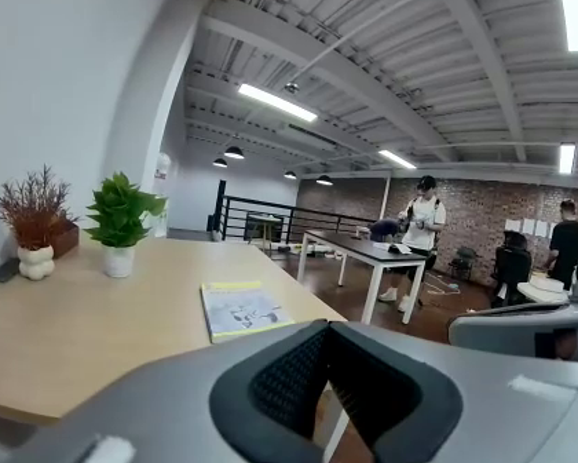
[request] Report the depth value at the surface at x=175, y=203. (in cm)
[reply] 546.5cm
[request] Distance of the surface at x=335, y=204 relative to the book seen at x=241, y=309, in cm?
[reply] 587.7cm
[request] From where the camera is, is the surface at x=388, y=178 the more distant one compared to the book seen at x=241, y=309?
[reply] yep
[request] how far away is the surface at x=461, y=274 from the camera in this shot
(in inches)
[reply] 141.2in
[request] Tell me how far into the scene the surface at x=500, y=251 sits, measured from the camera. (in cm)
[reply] 148.9cm
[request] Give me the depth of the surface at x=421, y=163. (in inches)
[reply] 171.9in
